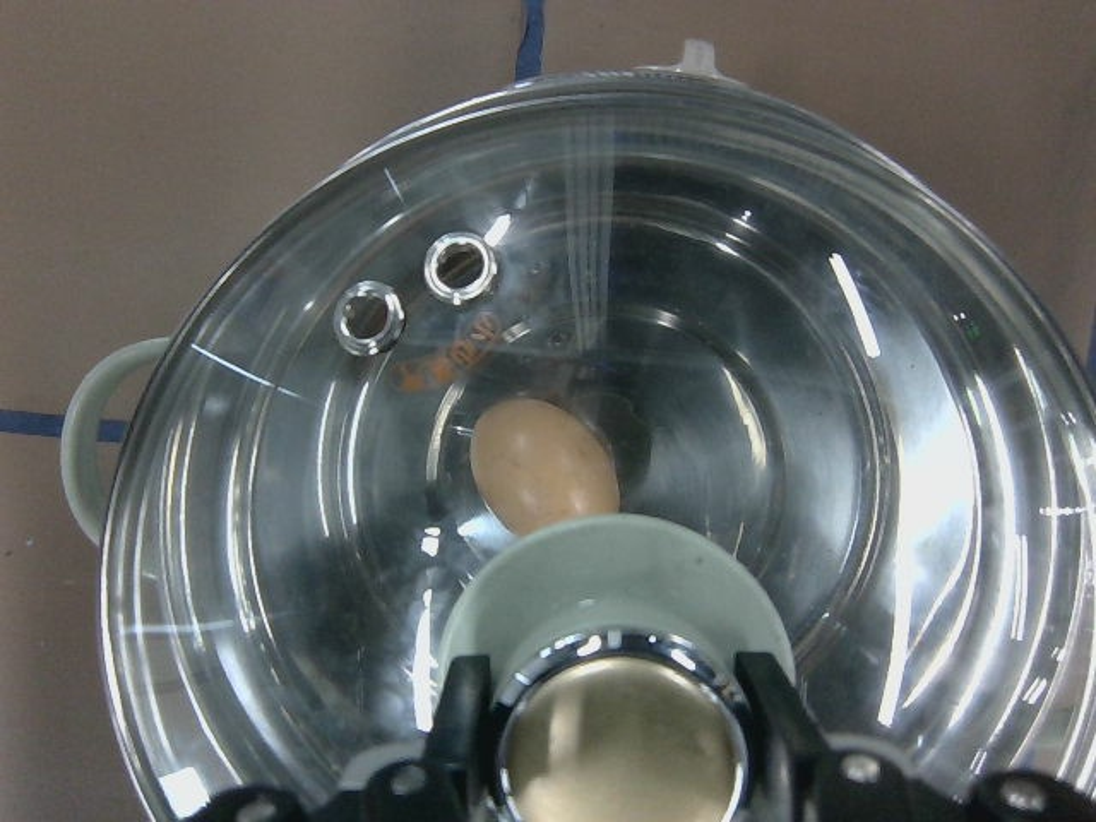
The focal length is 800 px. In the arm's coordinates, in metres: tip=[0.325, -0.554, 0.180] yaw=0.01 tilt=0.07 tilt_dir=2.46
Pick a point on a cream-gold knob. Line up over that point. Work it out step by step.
Cream-gold knob: pixel (617, 754)
Spot straight below the gripper: (610, 697)
Error right in the picture ≈ 0.000 m
Error up in the picture ≈ 0.006 m, ignoring height (the point only appears below the landing spot because of the viewpoint)
Picture right, in the arm's axes = (cos(yaw), sin(yaw)) = (cos(0.01), sin(0.01)) = (1.000, 0.010)
Picture up, in the arm's axes = (-sin(yaw), cos(yaw)) = (-0.010, 1.000)
Move = error right × picture right + error up × picture up = 0.000 × (1.000, 0.010) + 0.006 × (-0.010, 1.000) = (0.000, 0.006) m
Target = tip + move = (0.325, -0.554) + (0.000, 0.006) = (0.325, -0.548) m
Distance to move = √(0.000² + 0.006²) = 0.006 m
Already lined up (within 0.02 m)? 0.006 < 0.02, so yes
